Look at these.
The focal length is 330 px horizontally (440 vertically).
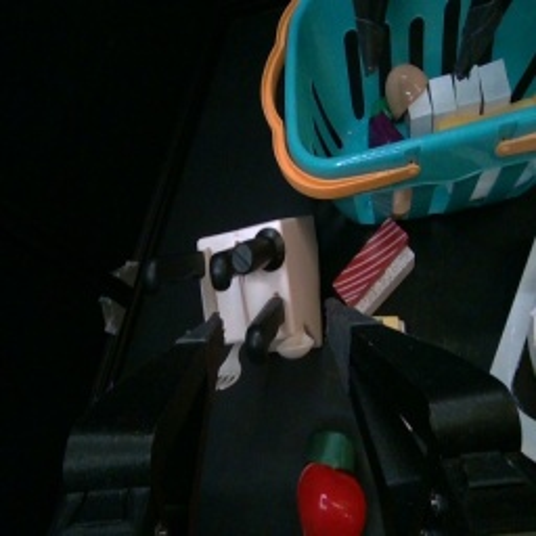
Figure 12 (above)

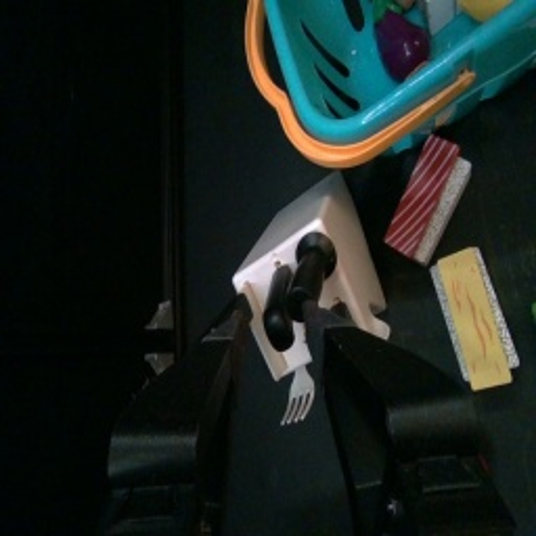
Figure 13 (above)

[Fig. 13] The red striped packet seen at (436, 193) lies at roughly twenty-six centimetres from the camera.
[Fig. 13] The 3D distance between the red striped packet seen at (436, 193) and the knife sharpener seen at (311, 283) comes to sixteen centimetres.
